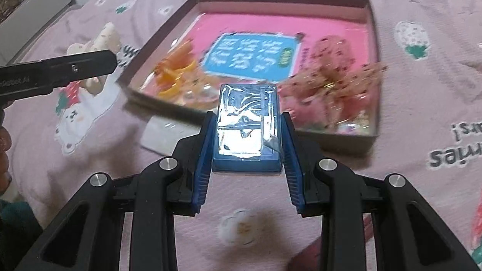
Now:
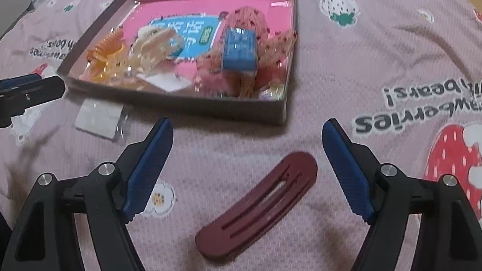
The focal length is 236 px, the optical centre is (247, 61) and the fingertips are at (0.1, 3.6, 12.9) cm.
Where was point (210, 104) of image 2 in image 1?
[300, 134]
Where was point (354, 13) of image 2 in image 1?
[426, 46]
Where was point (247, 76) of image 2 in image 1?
[334, 107]
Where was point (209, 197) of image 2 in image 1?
[297, 227]
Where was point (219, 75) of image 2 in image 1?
[311, 106]
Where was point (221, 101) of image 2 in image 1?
[313, 133]
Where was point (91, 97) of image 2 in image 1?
[160, 115]
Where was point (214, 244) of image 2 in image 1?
out of view
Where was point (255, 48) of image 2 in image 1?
[342, 78]
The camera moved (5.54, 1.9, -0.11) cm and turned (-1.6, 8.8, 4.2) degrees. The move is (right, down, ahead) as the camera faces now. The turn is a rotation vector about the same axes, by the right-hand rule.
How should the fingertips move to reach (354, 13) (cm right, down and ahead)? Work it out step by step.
Match in image 1: (426, 46)
Lens distortion: too large to triangulate
Depth by eye ~ 28.4 cm
Right of the camera ~ 14.2 cm
Down from the camera ~ -6.3 cm
Offset = (right, down, depth) - fingertips = (14.2, -6.3, 28.4) - (0.1, 3.6, 12.9) = (14.1, -9.9, 15.5) cm
Between the fingers? no
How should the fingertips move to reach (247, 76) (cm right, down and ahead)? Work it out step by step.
Match in image 1: (334, 107)
Lens distortion: too large to triangulate
Depth by eye ~ 21.5 cm
Right of the camera = (x - centre x) * depth / focal length = (247 - 247) * 21.5 / 236 = 0.0 cm
Down from the camera = (y - centre y) * depth / focal length = (76 - 61) * 21.5 / 236 = 1.4 cm
Offset = (right, down, depth) - fingertips = (0.0, 1.4, 21.5) - (0.1, 3.6, 12.9) = (-0.1, -2.2, 8.6) cm
Between the fingers? no
